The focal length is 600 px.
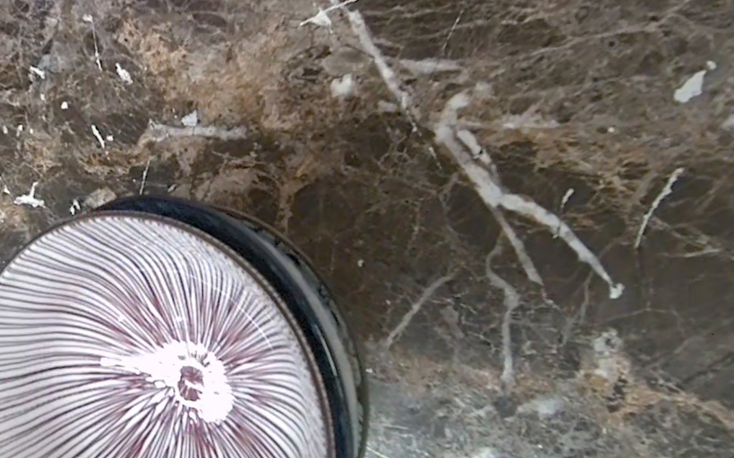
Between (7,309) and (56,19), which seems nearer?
(7,309)

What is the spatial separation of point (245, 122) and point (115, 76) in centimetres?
6.1

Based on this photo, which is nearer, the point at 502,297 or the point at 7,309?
the point at 7,309

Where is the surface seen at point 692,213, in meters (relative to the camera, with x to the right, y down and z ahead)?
(0.102, -0.004, 0.239)

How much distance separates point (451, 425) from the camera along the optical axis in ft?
0.782

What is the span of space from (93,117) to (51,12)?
0.160 ft

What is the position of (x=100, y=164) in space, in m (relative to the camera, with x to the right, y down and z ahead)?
(-0.113, -0.027, 0.240)

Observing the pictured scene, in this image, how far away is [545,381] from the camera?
239mm

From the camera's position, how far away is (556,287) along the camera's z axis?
0.784ft

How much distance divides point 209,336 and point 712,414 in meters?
0.169

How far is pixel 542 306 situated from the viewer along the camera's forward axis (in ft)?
0.784

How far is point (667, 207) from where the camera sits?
239 millimetres

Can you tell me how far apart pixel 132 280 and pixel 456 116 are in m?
0.131

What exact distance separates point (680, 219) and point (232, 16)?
0.173 meters

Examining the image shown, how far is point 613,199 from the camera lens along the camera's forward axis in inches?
9.42

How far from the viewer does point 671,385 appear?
9.38 inches

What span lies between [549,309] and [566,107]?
0.067 metres

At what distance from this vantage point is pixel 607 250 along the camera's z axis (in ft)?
0.784

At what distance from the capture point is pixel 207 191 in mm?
240

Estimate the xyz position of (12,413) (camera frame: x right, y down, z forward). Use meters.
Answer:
(-0.112, 0.056, 0.169)
